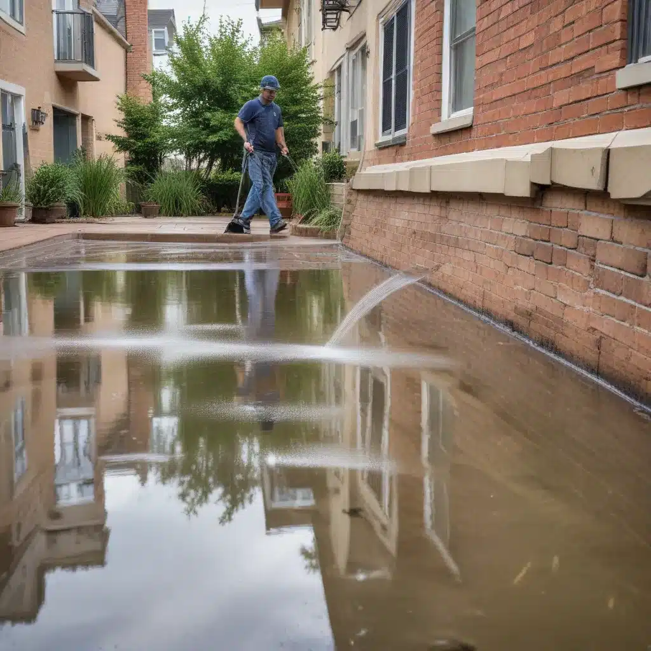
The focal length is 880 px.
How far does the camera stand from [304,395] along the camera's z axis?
3.75 metres

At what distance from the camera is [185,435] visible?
315 centimetres

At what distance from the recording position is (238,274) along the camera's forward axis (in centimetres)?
831

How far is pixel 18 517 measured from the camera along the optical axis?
2.39 m

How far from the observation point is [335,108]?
715 inches

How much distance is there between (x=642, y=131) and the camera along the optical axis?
4.00 metres

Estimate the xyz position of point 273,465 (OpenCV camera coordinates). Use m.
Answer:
(-0.17, 0.45, 2.82)

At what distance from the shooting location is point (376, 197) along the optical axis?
34.3 feet

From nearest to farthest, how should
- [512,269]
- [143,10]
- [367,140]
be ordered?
[512,269] → [367,140] → [143,10]

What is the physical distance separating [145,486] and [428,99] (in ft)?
22.6

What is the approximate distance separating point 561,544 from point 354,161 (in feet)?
41.6

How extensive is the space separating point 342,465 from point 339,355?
69.2 inches

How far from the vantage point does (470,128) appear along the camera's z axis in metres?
7.21

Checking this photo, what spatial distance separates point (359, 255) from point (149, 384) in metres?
7.19

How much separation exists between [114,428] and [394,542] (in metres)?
1.41

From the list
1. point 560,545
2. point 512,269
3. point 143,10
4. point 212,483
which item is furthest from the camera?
point 143,10

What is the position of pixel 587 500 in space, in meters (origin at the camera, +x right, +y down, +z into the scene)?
(0.77, 0.51, 2.57)

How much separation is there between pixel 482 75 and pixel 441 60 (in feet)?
6.02

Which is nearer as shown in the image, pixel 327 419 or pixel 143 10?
pixel 327 419

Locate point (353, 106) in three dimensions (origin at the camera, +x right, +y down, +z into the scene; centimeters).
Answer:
(51, -394, 1580)

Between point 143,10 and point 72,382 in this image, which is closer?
point 72,382

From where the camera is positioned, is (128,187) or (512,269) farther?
(128,187)

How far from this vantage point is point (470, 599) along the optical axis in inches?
76.3
